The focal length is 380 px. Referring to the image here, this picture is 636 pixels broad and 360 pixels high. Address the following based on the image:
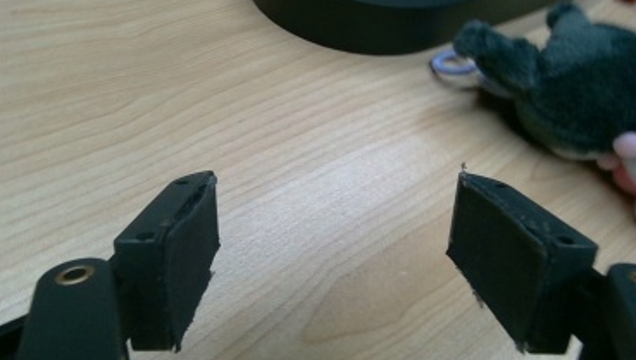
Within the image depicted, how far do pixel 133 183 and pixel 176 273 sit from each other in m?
0.088

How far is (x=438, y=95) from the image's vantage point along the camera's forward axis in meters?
0.203

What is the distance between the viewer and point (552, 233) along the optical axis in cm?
7.1

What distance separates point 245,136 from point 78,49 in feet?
0.341

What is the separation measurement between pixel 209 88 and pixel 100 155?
0.059m

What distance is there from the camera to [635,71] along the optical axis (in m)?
0.157

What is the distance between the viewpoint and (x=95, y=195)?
0.461ft

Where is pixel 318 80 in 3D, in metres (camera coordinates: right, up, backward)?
(0.000, 0.053, -0.197)

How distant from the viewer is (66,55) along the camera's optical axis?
18.1 centimetres

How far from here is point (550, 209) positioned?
0.554 ft

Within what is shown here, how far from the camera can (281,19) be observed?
0.215 meters

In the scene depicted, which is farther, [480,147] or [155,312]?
[480,147]

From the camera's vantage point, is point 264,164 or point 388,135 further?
point 388,135

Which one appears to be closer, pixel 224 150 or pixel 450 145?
pixel 224 150

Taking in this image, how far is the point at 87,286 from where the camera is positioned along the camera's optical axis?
0.197ft

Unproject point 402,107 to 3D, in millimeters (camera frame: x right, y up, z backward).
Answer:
(43, 37, -194)

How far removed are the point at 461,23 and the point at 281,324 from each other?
0.197 meters

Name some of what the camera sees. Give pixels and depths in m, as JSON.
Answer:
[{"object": "plush", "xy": [578, 90], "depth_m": 0.162}]
